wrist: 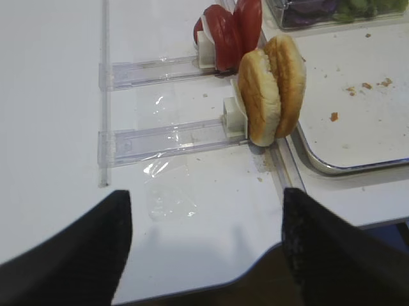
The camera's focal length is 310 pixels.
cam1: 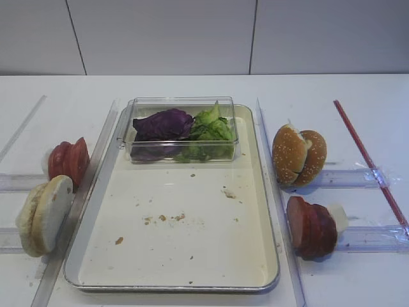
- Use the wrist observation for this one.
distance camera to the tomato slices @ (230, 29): 34 centimeters.
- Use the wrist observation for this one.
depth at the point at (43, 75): 38 centimeters.
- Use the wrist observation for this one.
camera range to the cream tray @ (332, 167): 29 centimeters.
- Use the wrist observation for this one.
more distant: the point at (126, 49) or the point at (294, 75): The point at (126, 49).
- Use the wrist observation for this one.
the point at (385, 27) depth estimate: 42 centimeters.
